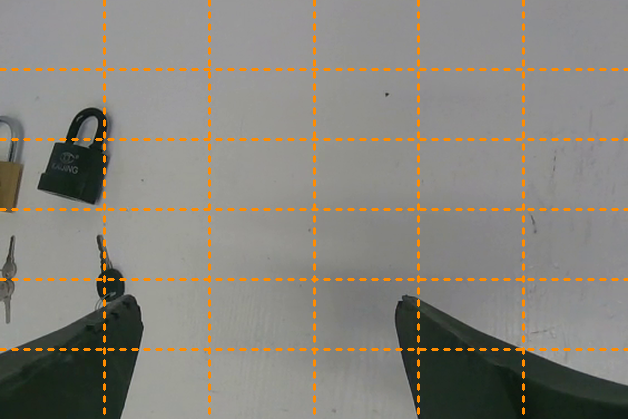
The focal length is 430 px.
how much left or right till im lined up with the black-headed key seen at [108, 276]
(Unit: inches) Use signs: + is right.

-5.7

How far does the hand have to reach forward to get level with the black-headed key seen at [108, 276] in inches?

5.7

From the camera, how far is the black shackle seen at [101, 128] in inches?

15.7

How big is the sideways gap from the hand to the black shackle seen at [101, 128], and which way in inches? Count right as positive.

-6.2

